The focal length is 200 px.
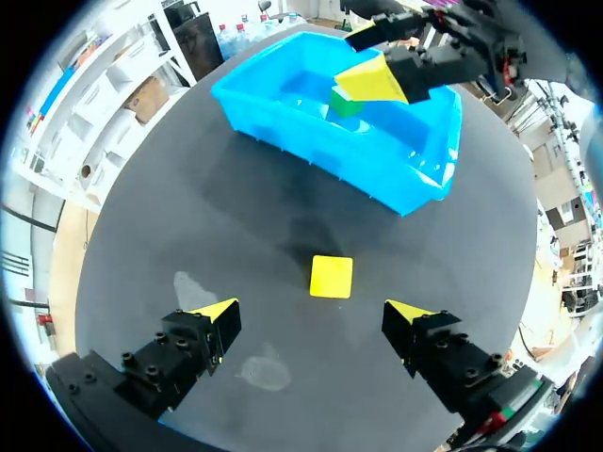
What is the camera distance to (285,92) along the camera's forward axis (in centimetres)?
22.1

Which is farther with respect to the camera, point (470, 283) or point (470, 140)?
point (470, 140)

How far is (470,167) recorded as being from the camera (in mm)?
209

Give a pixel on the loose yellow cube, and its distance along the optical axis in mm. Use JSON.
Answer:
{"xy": [332, 277], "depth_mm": 144}

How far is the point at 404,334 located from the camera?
0.250 feet

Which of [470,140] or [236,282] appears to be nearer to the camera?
[236,282]

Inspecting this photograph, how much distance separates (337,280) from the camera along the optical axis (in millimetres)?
144

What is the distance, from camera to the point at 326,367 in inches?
6.13

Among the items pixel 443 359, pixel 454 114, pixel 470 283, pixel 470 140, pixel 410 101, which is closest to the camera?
pixel 443 359

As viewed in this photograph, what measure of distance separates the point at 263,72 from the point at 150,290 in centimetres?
28.3

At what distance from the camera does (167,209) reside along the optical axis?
188mm

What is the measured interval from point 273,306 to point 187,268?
0.098 meters

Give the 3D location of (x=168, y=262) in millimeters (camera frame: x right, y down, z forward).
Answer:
(-156, 35, 175)

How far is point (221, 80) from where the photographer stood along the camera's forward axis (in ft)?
0.464

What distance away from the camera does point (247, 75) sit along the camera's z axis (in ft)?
0.510

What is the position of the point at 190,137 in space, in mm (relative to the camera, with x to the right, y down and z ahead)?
(-162, -125, 211)

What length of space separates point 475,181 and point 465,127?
0.382ft

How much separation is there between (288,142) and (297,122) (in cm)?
4.1
